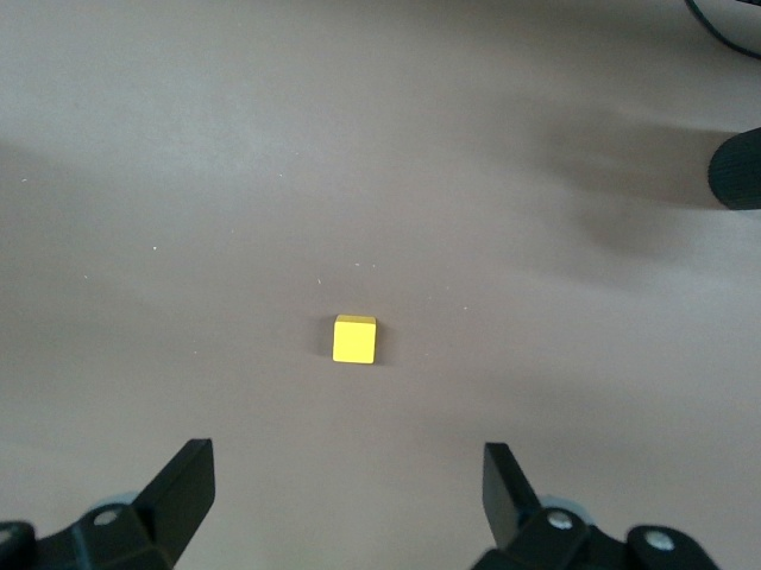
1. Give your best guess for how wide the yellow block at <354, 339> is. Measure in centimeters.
The yellow block at <354, 339> is roughly 5.2 centimeters across.
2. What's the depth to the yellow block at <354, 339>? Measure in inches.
In camera coordinates, the yellow block at <354, 339> has a depth of 22.1 inches.
